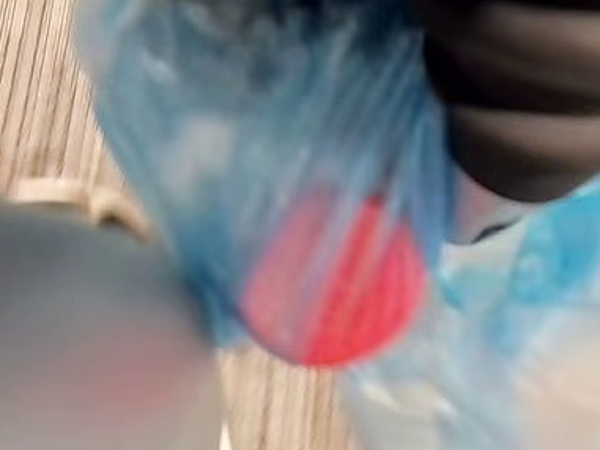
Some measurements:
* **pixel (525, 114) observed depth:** 0.057 m
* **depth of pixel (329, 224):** 0.080 m
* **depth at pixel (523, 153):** 0.061 m
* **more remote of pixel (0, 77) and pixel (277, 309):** pixel (0, 77)
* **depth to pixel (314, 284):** 0.082 m
